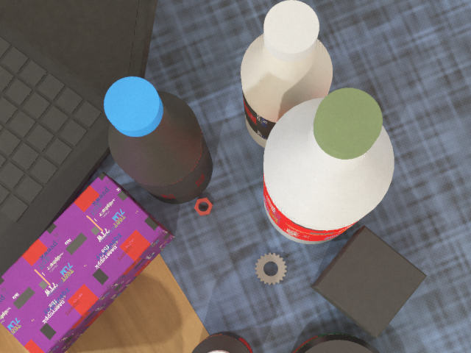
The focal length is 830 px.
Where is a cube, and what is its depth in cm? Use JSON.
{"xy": [369, 281], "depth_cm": 60.2}
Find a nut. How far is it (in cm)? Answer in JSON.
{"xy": [199, 202], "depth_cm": 66.5}
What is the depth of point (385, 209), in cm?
66.6
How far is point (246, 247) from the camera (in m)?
0.666
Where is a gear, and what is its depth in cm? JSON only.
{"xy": [276, 261], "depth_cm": 65.7}
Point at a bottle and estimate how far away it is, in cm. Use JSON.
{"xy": [157, 140], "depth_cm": 48.8}
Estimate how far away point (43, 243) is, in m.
0.597
